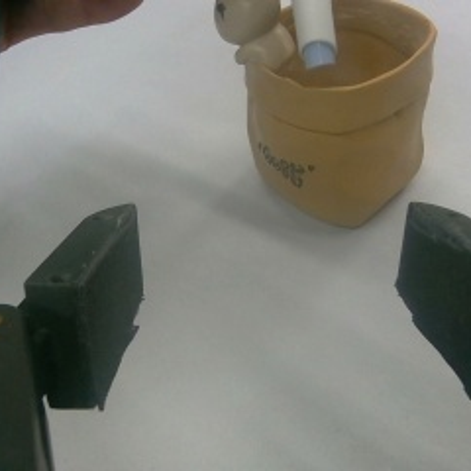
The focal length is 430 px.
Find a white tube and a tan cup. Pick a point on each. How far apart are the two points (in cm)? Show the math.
White tube: pixel (320, 53), depth ≈ 14.2 cm
Tan cup: pixel (334, 116), depth ≈ 15.6 cm
Offset across the image ≈ 1.9 cm
Depth offset = 15.6 - 14.2 = 1.4 cm
Distance = √(offset across the image² + depth offset²) = √(1.9² + 1.4²) = 2.4 cm
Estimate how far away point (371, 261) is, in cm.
19.0
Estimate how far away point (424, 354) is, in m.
0.16
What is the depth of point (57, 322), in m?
0.07
